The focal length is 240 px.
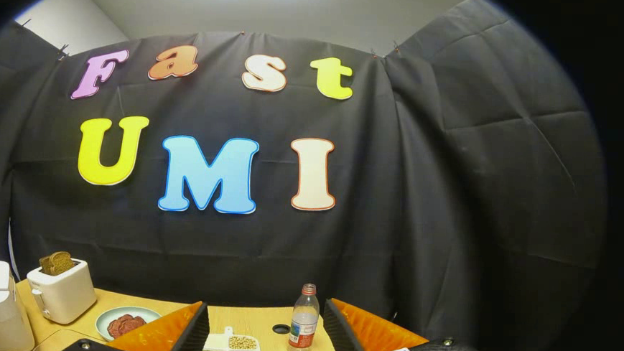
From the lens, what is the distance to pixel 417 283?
636mm

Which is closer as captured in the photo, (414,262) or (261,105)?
(414,262)

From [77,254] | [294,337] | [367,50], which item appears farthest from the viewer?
[367,50]

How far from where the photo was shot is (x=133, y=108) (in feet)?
2.252

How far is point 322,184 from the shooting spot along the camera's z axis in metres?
0.860

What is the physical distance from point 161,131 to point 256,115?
1.219 feet

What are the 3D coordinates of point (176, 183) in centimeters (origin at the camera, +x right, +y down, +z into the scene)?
(-46.6, 1.9, 70.2)

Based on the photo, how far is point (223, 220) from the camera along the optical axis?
0.732 meters

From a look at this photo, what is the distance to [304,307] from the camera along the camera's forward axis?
1.321 feet

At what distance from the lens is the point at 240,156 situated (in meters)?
0.791

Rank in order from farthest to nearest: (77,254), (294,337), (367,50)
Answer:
(367,50), (77,254), (294,337)

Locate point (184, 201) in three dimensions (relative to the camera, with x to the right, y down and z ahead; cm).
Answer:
(-43.5, 9.2, 70.0)

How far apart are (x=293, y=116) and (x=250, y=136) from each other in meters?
0.199

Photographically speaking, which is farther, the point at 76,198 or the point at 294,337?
the point at 76,198

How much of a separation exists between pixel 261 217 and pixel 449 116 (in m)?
0.843

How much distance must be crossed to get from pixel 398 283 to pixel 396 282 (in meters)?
0.014

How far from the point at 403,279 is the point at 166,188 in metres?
0.920

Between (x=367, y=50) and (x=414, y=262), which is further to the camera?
(x=367, y=50)

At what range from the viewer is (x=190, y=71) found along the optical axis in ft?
2.612

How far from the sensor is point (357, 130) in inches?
37.99

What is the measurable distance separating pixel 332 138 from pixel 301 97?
0.783 ft

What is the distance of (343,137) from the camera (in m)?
0.944

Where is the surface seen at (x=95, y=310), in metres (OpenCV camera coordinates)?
(-0.626, 0.440, 0.334)
